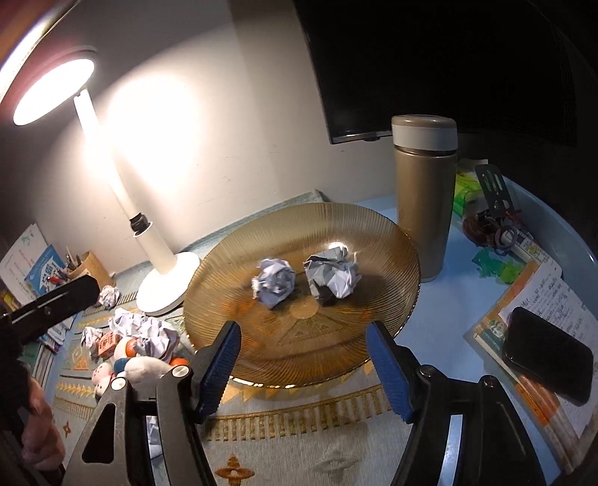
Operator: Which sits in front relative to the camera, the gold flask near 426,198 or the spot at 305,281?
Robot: In the depth comparison of the gold flask near 426,198 and the spot at 305,281, the closer one is the gold flask near 426,198.
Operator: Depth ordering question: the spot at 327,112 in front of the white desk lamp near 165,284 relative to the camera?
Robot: Yep.
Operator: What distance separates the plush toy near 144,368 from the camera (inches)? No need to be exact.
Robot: From the viewpoint of this photo, the plush toy near 144,368 is 7 in away.
